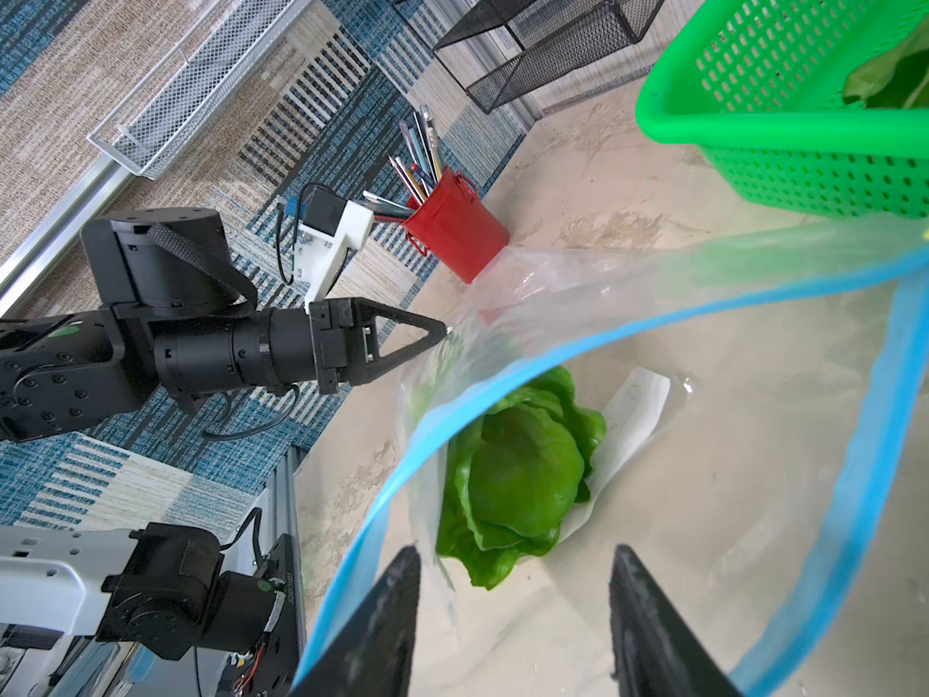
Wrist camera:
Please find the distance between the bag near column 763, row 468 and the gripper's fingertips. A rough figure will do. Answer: about 0.16 metres
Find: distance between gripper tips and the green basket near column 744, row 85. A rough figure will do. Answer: about 0.33 metres
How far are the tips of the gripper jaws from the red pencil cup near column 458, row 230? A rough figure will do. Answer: about 0.44 metres
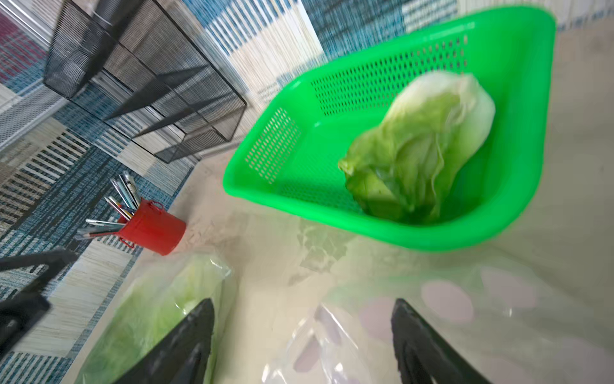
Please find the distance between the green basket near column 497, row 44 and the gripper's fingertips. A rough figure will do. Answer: about 0.31 metres
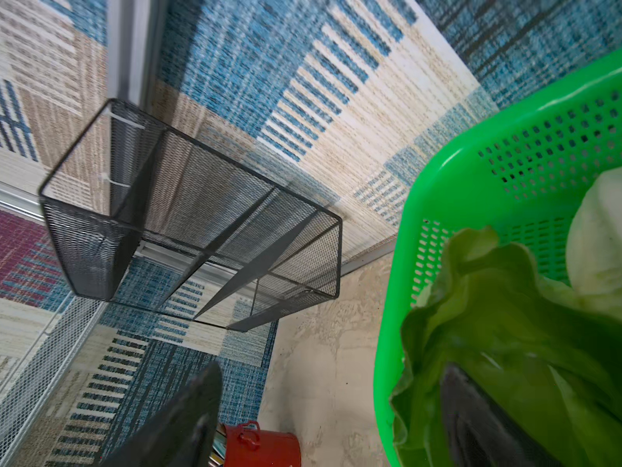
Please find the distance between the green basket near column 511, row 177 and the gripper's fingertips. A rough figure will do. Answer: about 0.25 metres
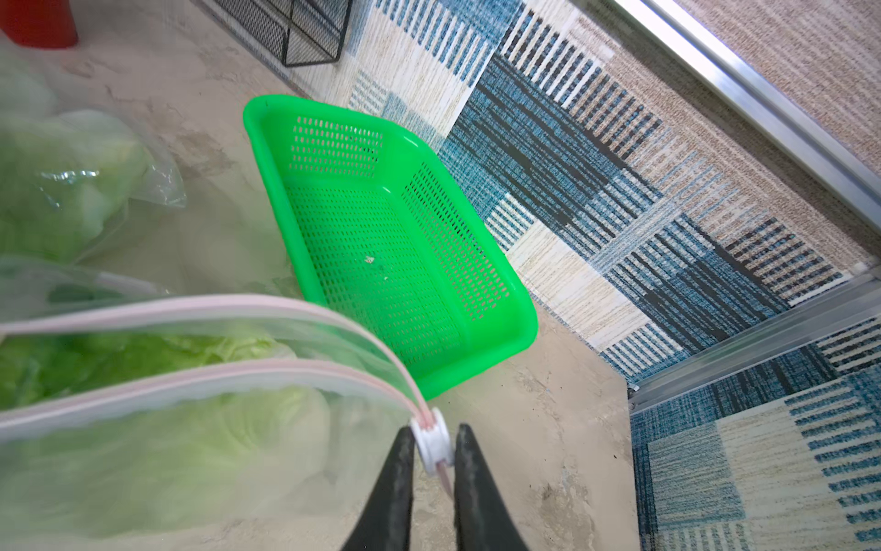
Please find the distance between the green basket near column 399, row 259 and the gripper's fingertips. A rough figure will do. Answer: about 0.38 metres
